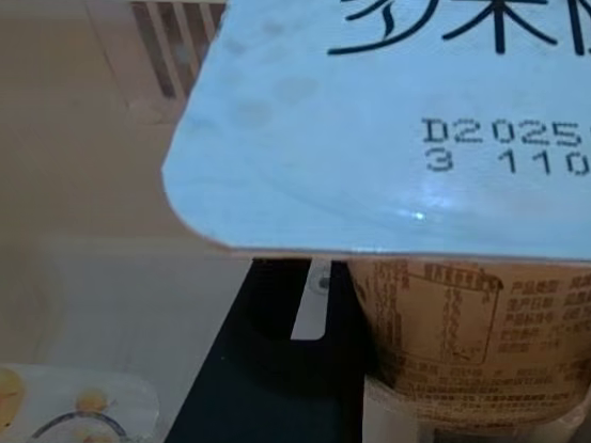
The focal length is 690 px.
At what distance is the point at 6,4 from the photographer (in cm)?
29.1

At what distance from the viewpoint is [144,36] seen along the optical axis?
296 millimetres

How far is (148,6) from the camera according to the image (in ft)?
0.93

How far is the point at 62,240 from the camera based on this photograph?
40.9cm
